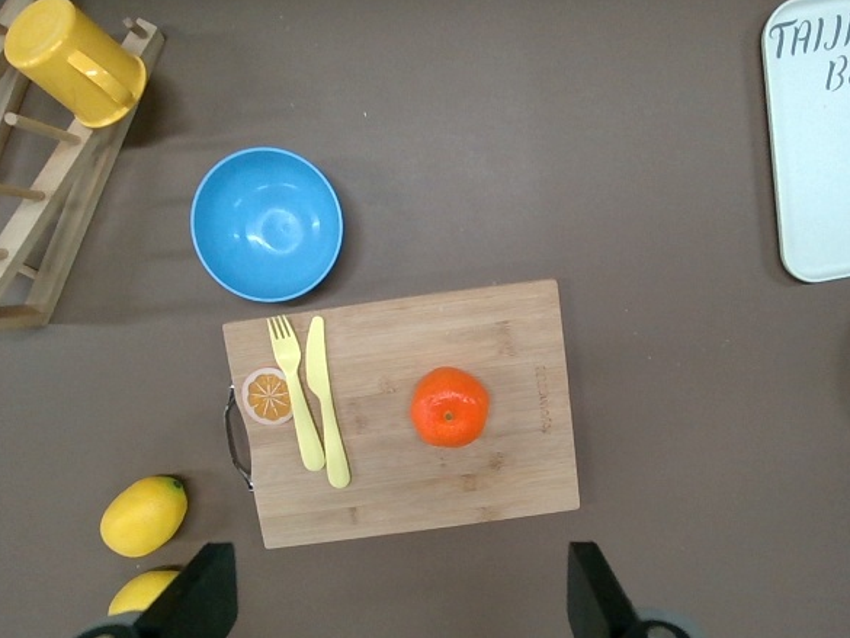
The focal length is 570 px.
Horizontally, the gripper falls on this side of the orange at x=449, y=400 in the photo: left
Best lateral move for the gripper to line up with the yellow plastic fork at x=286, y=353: left.
